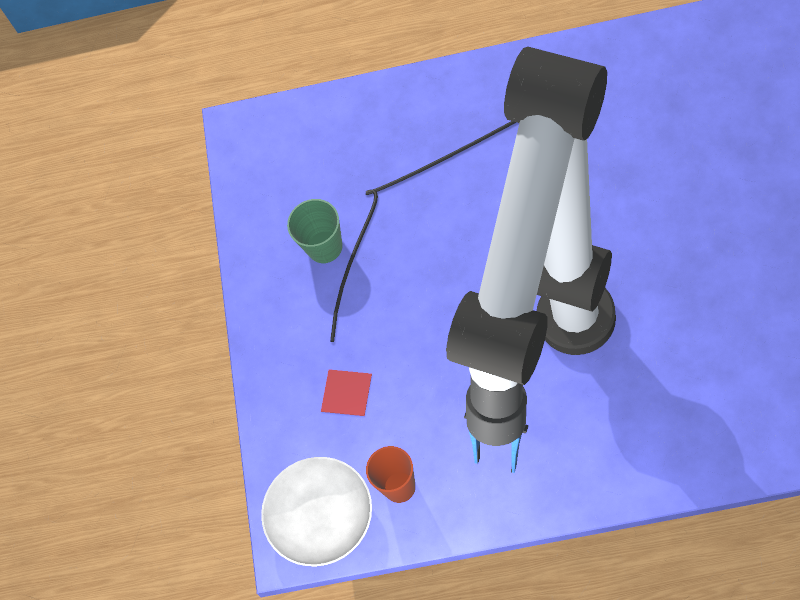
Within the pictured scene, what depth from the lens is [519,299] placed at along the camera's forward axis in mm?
2037

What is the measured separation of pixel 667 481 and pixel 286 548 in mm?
583

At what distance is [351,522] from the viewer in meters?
2.515

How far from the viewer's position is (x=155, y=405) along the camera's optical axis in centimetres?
341.7

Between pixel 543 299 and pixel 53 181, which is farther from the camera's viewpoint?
pixel 53 181

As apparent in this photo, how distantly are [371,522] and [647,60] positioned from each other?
2.960ft

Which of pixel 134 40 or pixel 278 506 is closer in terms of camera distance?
pixel 278 506

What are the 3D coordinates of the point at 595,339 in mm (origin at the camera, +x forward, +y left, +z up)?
(2536, -301, -61)

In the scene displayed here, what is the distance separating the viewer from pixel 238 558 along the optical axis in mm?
3257

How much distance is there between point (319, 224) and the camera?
2703mm

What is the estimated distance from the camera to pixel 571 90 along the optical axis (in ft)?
6.486

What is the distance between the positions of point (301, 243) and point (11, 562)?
1.136 metres

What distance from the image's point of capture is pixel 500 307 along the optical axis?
2.038m

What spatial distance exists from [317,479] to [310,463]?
1.20 inches

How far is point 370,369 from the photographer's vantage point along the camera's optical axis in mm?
2615

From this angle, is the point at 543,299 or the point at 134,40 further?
the point at 134,40

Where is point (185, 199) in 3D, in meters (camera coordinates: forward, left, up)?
(3.599, 0.469, 0.220)
